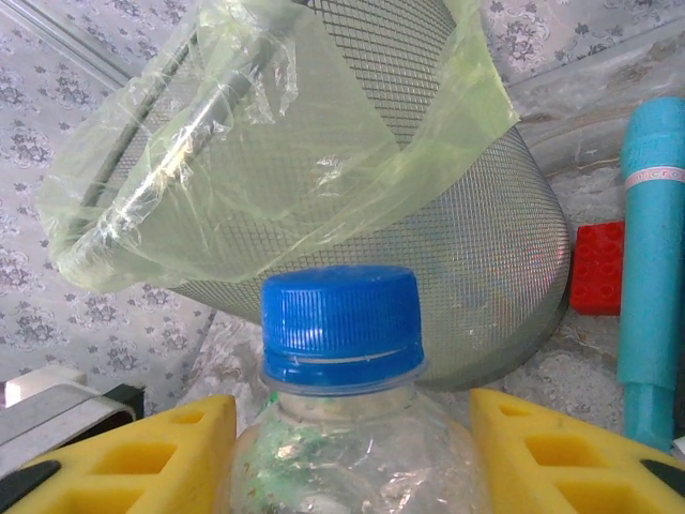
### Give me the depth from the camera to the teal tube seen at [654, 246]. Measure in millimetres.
That's 253 mm.

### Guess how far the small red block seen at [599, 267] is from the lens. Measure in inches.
Depth: 11.2 in.

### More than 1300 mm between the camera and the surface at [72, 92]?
No.

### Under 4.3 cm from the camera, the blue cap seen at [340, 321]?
No.

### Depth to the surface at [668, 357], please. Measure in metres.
The surface at [668, 357] sits about 0.227 m away.

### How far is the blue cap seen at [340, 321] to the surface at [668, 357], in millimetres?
approx 240 mm

